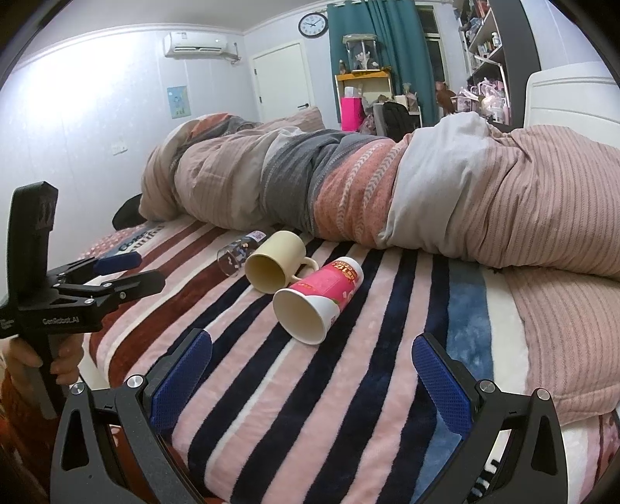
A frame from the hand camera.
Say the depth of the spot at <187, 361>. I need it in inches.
3.3 in

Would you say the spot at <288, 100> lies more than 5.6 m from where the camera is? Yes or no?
no

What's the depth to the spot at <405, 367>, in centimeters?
24.3 cm

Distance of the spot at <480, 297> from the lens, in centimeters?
29.9 cm

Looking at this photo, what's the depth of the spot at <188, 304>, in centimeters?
39.1 cm

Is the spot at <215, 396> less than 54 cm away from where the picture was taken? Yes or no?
yes

